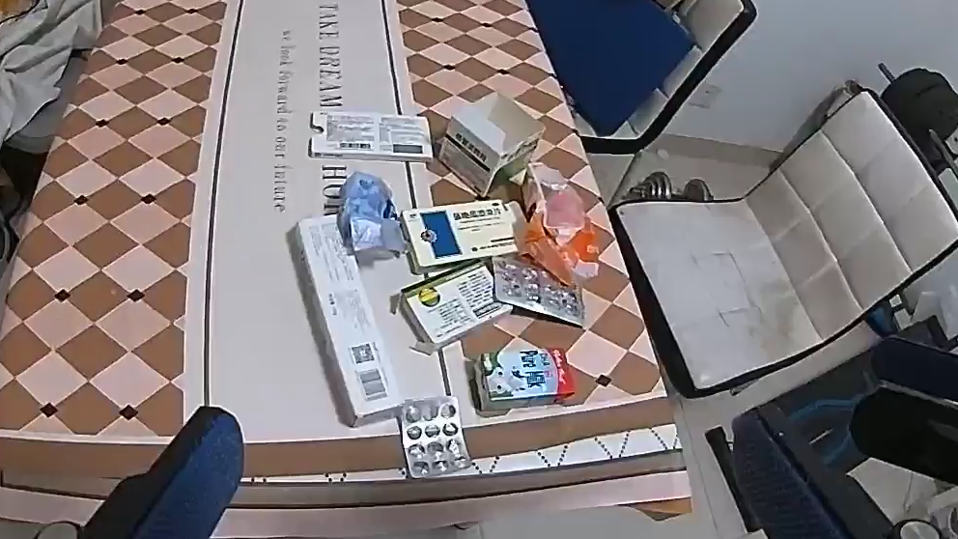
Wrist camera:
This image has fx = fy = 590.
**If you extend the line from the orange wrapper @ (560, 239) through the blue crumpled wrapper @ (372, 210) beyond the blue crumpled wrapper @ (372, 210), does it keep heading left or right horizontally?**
left

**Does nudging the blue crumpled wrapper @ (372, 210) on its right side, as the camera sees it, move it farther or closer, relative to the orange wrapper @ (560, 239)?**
farther

